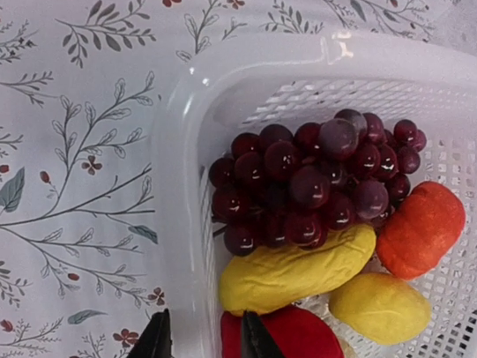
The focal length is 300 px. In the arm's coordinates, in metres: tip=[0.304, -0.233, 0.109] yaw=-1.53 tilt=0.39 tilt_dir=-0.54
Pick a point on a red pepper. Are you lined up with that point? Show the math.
Red pepper: pixel (309, 343)
Where the gripper would land: (205, 321)
Offset right in the picture: about 0.061 m
Offset up in the picture: about -0.045 m
Picture right, in the arm's axes = (cos(yaw), sin(yaw)) = (cos(-1.53), sin(-1.53)) = (0.041, -0.999)
Picture up, in the arm's axes = (-sin(yaw), cos(yaw)) = (0.999, 0.041)
Move = offset right * picture right + offset up * picture up = 0.061 * (0.041, -0.999) + (-0.045) * (0.999, 0.041) = (-0.042, -0.063) m
Goal = tip + move = (0.304, -0.233) + (-0.042, -0.063) = (0.262, -0.296) m
Length of the move = sqrt((-0.042)^2 + (-0.063)^2) = 0.076 m
Lined up (within 0.02 m)? 0.076 >= 0.02, so no
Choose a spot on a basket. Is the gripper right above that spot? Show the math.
Basket: pixel (248, 83)
Where the gripper would land: (205, 321)
Offset right in the picture: about 0.016 m
Offset up in the picture: about 0.079 m
Picture right, in the arm's axes = (cos(yaw), sin(yaw)) = (cos(-1.53), sin(-1.53)) = (0.041, -0.999)
Picture up, in the arm's axes = (-sin(yaw), cos(yaw)) = (0.999, 0.041)
Move = offset right * picture right + offset up * picture up = 0.016 * (0.041, -0.999) + 0.079 * (0.999, 0.041) = (0.080, -0.013) m
Goal = tip + move = (0.304, -0.233) + (0.080, -0.013) = (0.384, -0.246) m
Length of the move = sqrt(0.080^2 + (-0.013)^2) = 0.081 m
Lined up (within 0.02 m)? 0.081 >= 0.02, so no
